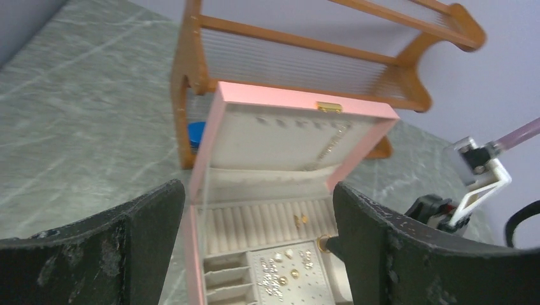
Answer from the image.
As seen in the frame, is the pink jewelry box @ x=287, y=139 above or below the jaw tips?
above
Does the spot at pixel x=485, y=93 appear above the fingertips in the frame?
yes
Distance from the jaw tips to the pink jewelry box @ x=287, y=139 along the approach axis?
0.146 m
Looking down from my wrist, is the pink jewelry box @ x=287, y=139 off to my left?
no
